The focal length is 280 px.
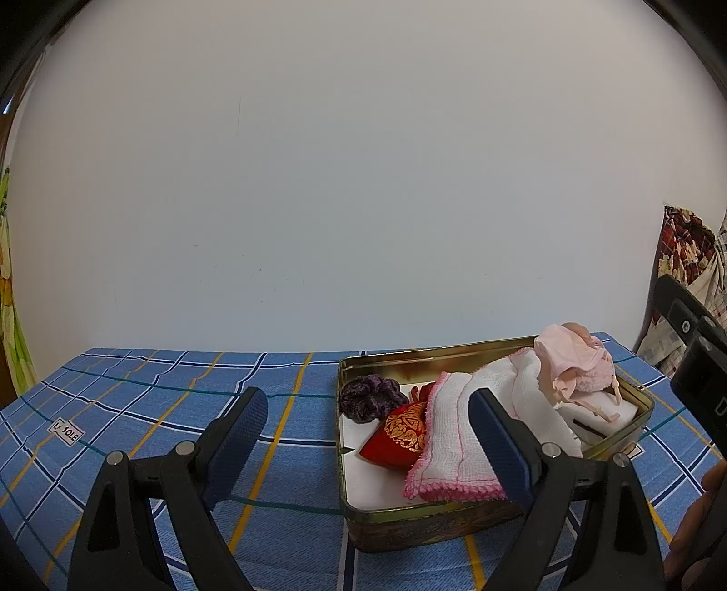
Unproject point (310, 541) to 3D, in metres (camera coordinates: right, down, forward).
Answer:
(-0.037, 0.153, 0.140)

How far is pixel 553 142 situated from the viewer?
11.86 inches

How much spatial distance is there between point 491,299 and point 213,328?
411mm

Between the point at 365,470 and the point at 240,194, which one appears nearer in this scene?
the point at 365,470

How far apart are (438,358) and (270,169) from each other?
1.008 feet

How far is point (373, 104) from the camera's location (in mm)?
285

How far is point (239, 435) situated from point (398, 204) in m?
0.320

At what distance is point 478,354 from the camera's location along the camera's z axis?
0.296 metres

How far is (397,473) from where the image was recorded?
192mm

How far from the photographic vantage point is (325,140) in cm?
30.1

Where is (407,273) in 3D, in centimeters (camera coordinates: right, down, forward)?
(5.4, -5.1, 36.2)

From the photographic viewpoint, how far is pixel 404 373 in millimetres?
292

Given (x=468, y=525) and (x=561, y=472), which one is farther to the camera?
(x=468, y=525)

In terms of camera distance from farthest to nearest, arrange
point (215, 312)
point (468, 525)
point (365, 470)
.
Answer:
point (215, 312)
point (365, 470)
point (468, 525)

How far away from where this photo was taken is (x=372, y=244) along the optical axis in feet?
1.142

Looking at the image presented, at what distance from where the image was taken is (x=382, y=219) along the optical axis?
33.8 centimetres

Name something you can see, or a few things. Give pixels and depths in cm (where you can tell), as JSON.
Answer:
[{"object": "small label", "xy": [68, 432]}, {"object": "gold metal tin", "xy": [347, 510]}, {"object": "purple scrunchie", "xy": [370, 398]}, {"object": "pink drawstring bag", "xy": [575, 368]}, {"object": "blue checked cloth", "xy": [159, 400], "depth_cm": 27.7}]

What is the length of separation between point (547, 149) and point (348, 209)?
0.323 meters
